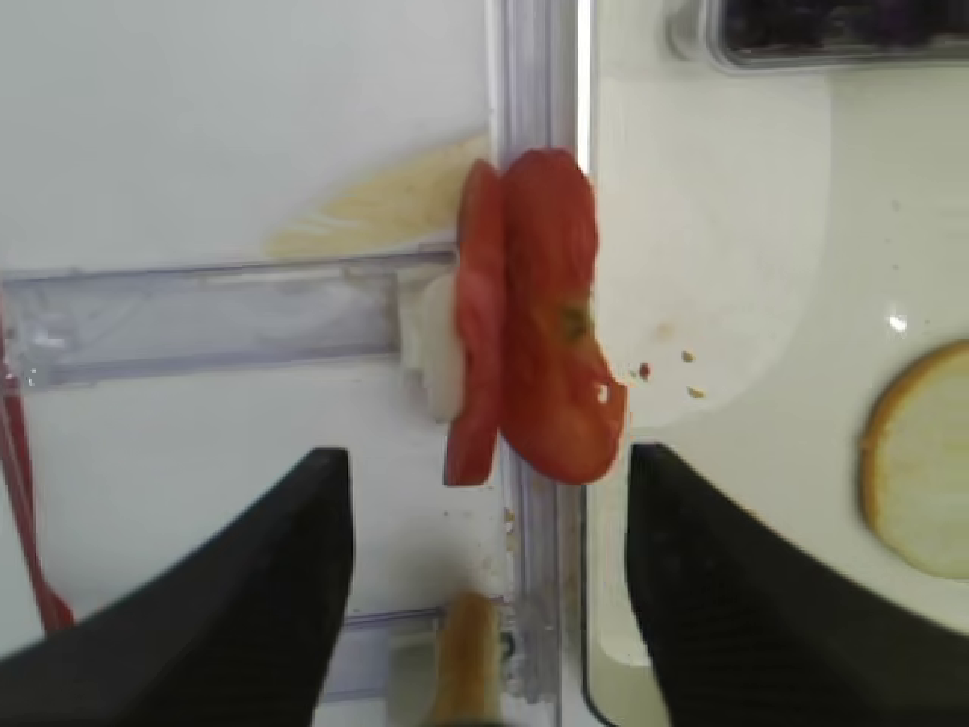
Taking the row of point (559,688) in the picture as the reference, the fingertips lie above it.
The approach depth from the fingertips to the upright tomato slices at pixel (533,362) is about 8 cm.
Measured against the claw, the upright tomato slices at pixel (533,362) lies right.
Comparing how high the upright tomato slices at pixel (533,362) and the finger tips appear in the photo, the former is higher.
